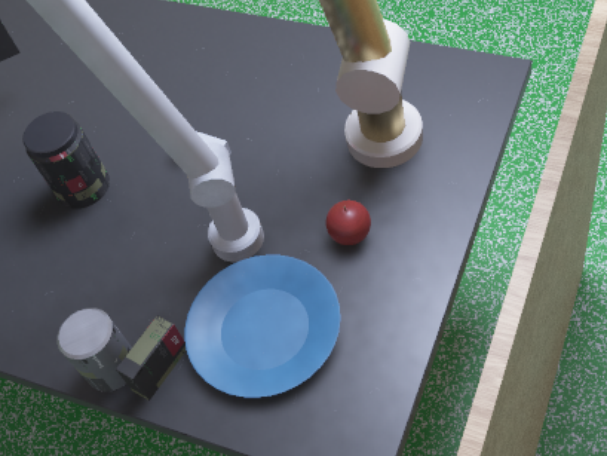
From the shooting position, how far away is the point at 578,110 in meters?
1.016

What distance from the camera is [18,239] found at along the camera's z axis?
4.655 feet

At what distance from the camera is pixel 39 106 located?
5.180 ft

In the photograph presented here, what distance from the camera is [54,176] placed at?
135.5cm

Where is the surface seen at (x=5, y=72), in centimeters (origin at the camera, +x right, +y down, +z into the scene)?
(-54.5, -28.6, 164.4)

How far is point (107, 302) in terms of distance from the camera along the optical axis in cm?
132.4

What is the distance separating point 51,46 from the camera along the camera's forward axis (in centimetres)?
166.2

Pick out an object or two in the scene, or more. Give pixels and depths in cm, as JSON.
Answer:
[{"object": "can", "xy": [94, 348], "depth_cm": 115.5}, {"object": "plate", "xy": [261, 326], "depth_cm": 125.1}]

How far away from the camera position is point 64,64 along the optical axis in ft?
5.341

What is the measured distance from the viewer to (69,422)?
6.319 feet

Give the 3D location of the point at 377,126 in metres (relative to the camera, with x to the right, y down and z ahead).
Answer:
(0.111, -0.151, 1.325)
